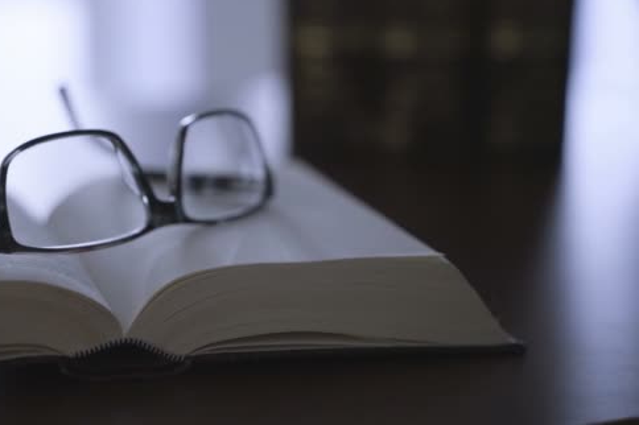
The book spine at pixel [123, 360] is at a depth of 44.1 centimetres.
